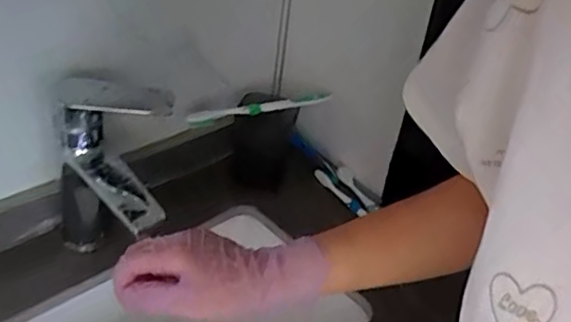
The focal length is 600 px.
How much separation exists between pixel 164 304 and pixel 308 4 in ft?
1.436

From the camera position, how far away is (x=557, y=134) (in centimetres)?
22.7

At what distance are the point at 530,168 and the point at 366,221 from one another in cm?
23.6

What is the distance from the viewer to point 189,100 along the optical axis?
708 millimetres

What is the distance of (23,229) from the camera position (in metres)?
0.609

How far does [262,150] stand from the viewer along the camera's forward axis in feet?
2.429

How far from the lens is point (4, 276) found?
601 millimetres

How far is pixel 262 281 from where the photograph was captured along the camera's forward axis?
436 mm

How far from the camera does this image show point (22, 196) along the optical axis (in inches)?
23.50

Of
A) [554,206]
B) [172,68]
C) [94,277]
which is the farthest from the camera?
[172,68]

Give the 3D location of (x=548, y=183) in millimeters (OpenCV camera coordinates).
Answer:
(100, 9, 228)

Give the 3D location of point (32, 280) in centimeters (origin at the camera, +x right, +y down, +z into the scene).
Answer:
(-25.9, 12.2, 61.3)

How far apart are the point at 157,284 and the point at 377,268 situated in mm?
162

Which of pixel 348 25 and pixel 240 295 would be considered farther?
pixel 348 25

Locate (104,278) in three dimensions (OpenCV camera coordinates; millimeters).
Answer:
(-179, 116, 593)

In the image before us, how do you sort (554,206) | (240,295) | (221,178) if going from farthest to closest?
(221,178), (240,295), (554,206)

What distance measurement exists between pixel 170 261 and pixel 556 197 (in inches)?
11.19

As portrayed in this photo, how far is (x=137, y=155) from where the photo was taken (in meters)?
0.676

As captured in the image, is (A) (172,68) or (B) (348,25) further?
(B) (348,25)

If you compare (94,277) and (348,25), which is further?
(348,25)

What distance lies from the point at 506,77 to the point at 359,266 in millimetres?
227

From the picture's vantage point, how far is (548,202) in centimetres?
22.7

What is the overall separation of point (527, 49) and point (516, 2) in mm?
20
